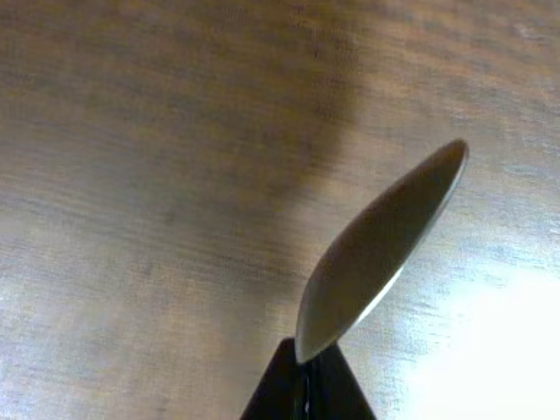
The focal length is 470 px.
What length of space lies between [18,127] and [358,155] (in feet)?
0.213

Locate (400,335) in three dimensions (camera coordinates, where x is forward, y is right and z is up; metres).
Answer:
(0.109, 0.028, -0.029)

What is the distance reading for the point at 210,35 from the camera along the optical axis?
82mm

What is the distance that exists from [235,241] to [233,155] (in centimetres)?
1.9

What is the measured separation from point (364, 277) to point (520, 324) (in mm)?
55

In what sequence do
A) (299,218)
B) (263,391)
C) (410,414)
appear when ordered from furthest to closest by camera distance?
1. (410,414)
2. (299,218)
3. (263,391)

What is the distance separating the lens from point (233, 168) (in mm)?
93

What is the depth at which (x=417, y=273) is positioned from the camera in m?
0.101

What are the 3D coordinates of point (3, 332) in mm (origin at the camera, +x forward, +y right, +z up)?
(114, -64, -28)

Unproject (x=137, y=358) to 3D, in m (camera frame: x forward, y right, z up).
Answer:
(0.115, -0.034, -0.036)

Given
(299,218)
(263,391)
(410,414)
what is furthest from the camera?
(410,414)

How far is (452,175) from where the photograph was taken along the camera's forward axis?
74mm

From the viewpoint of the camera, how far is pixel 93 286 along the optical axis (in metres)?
0.107

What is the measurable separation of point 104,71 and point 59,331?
0.063 metres

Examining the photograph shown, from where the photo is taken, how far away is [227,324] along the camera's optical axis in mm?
110

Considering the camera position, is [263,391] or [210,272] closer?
[263,391]

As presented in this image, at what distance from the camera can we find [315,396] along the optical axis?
7.2 centimetres

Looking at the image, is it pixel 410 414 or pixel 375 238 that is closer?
pixel 375 238

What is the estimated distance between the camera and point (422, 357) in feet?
0.366

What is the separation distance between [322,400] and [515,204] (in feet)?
0.187

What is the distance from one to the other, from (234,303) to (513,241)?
62mm

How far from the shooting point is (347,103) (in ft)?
0.283
